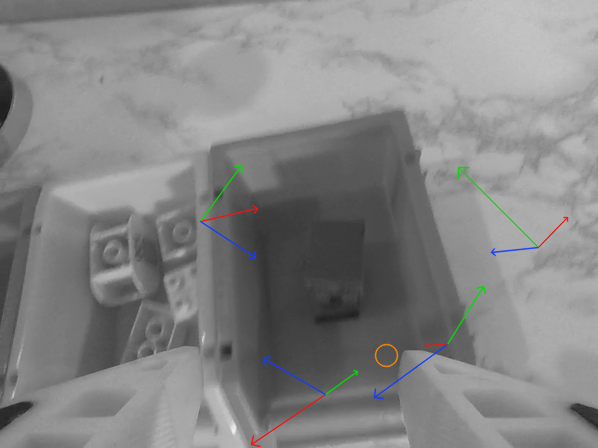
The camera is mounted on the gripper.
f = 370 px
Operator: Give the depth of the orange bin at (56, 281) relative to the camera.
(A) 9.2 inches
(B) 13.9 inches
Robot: (A) 9.2 inches
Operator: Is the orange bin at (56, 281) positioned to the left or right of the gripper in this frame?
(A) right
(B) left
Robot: (B) left
